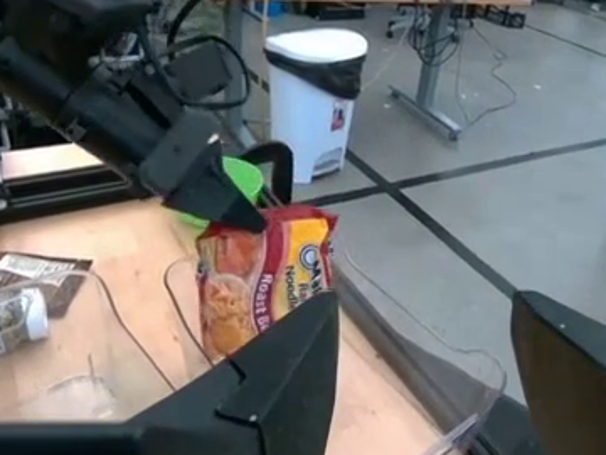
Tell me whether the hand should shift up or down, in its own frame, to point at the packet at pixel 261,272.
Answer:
Down.
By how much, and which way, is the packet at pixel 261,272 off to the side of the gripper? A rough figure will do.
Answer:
Left by 95 millimetres.
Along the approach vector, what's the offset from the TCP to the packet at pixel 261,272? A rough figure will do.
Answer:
About 281 millimetres.
